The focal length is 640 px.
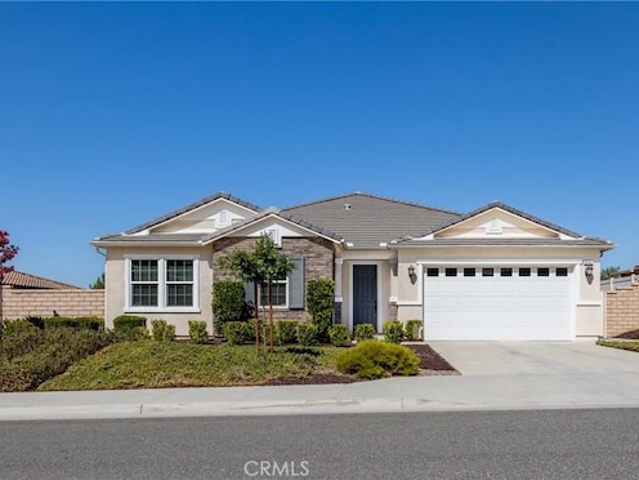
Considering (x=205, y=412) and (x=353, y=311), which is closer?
(x=205, y=412)

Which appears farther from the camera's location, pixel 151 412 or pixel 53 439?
pixel 151 412

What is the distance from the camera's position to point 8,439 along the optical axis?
7.85 meters

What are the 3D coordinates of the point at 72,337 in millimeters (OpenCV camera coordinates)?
(-5479, 2167, 14484)

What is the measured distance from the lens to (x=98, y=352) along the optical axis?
13581 millimetres

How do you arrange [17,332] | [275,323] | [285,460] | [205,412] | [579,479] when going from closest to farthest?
[579,479]
[285,460]
[205,412]
[17,332]
[275,323]

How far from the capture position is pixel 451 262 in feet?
65.1

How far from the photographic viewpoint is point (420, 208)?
26.9 m

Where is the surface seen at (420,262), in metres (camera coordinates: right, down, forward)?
(3.20, 0.72, 19.96)

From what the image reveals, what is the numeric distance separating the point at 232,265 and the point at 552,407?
709 cm

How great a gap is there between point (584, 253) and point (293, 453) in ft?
51.4

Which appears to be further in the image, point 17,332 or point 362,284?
point 362,284

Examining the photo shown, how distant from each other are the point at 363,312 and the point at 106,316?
8380 mm

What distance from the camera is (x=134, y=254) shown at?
20618 mm

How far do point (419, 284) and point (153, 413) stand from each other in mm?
12019

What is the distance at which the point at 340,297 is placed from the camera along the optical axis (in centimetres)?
2006

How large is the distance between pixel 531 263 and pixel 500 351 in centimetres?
450

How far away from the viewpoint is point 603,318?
783 inches

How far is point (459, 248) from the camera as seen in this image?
19.8 metres

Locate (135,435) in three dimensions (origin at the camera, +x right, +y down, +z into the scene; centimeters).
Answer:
(-219, 234, 775)

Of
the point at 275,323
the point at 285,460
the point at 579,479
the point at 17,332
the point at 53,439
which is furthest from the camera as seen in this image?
the point at 275,323

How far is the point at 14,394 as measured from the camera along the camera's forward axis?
1101cm

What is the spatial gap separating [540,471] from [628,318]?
647 inches
